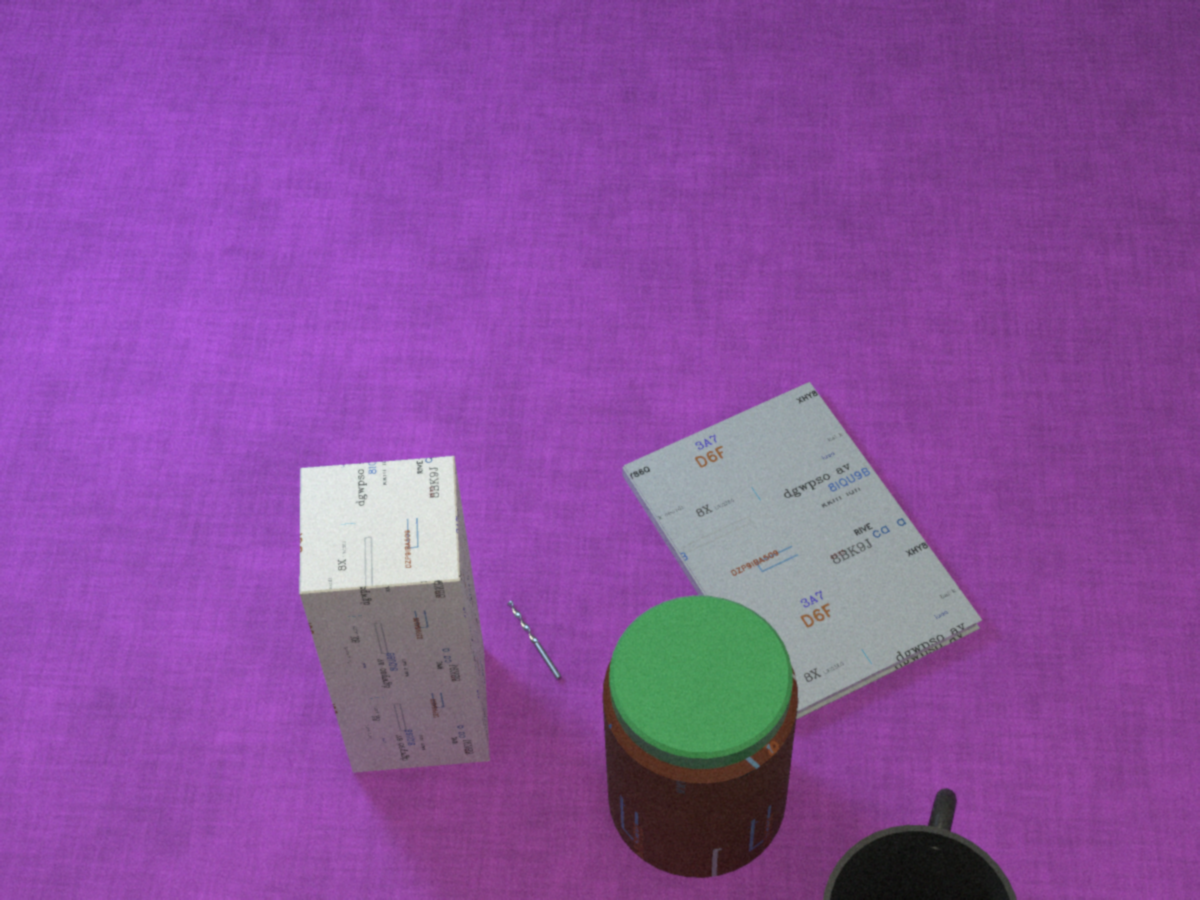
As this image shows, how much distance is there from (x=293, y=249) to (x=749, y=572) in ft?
1.175

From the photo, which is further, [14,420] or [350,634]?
[14,420]

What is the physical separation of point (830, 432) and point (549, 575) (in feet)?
0.586

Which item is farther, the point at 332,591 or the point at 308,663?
the point at 308,663

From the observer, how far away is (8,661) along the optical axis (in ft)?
3.528

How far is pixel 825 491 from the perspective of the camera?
3.642 feet

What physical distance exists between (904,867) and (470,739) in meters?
0.225

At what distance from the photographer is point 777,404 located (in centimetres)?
114.4

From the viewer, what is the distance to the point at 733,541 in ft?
3.588

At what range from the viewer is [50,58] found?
1327mm

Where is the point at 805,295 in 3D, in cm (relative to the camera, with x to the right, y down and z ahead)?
(12.2, -9.2, 120.0)

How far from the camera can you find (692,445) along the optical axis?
3.706 ft

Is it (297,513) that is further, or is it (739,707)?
(297,513)

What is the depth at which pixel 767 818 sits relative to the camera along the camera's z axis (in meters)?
0.965

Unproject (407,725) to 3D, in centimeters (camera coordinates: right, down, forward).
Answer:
(-9.5, 13.6, 99.4)

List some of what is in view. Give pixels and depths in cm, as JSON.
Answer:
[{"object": "box", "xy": [395, 611], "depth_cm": 90.1}, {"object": "book", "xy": [803, 543], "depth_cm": 109.2}]

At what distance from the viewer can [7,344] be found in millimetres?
1195

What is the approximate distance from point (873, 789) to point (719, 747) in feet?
0.537
